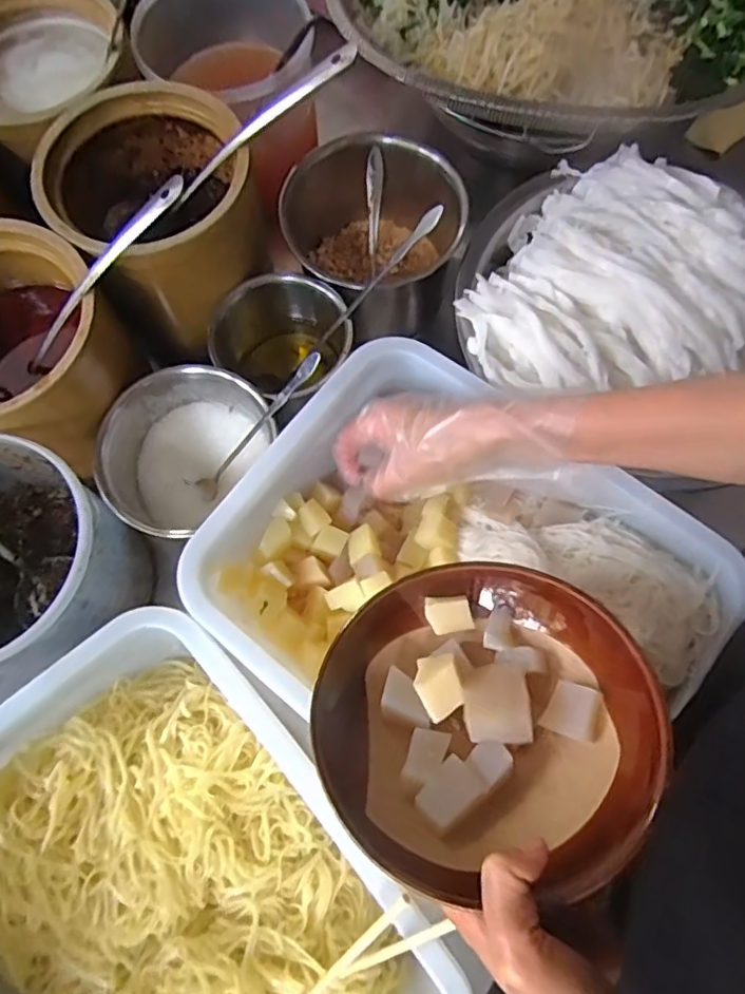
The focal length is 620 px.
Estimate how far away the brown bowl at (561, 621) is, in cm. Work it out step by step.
Edges: (311, 737), (671, 737)
Actual size ≈ 20.5 cm
Size in pixels = 671 - 311 = 360 px
Depth = focal length · actual size / size in pixels = 620 · 20.5 / 360 = 35.3 cm
